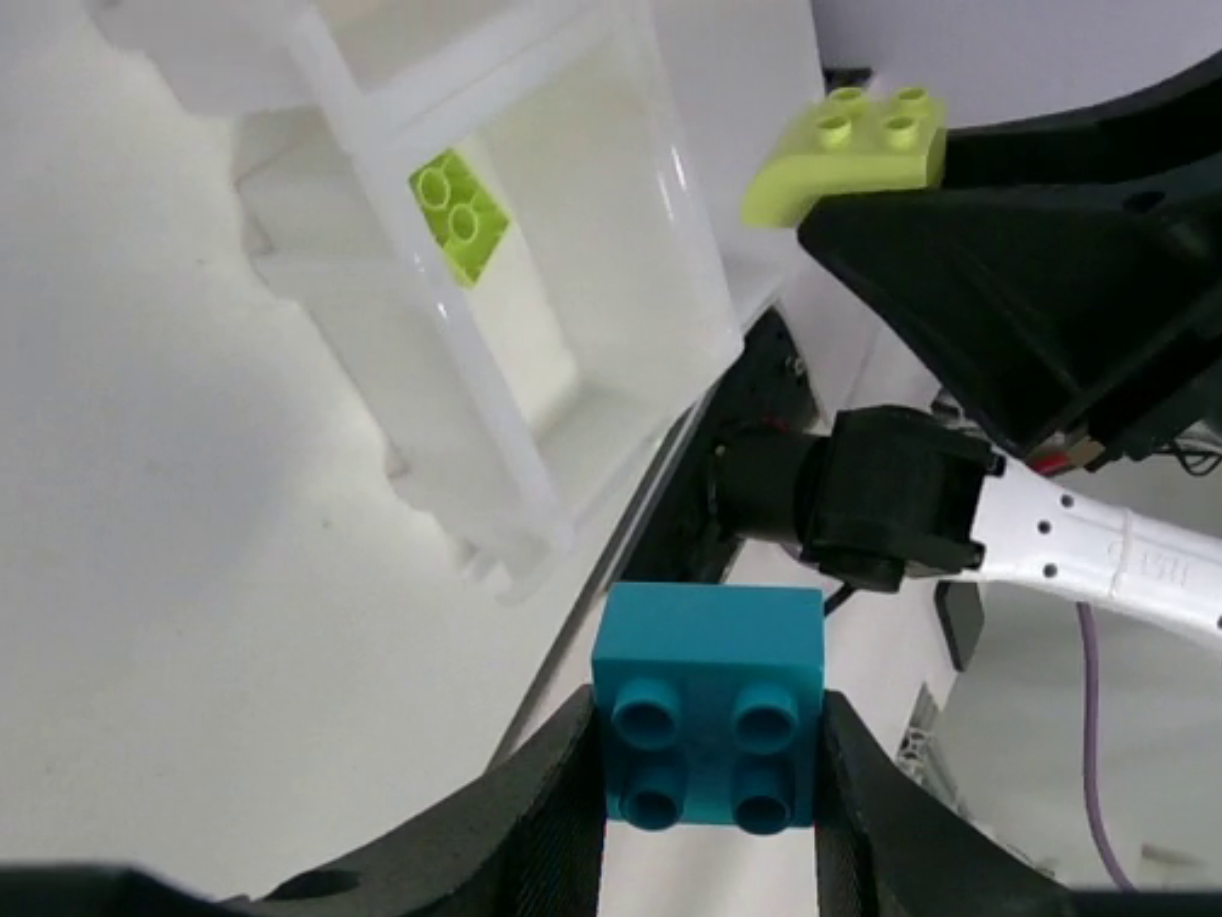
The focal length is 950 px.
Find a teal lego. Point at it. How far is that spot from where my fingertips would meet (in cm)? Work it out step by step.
Where the fingertips would meet: at (713, 701), depth: about 14.9 cm
Teal lego: at (709, 707), depth: about 12.5 cm
Forward = object depth - fingertip depth = 12.5 - 14.9 = -2.4 cm
Right of the fingertips: about 0.0 cm
Down from the fingertips: about -0.2 cm
Total distance = sqrt(forward^2 + right^2 + down^2) = sqrt((-2.4)^2 + 0.0^2 + (-0.2)^2) = 2.4 cm
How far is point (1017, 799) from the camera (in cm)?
212.0
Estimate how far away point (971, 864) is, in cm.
8.2
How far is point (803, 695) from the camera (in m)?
0.124
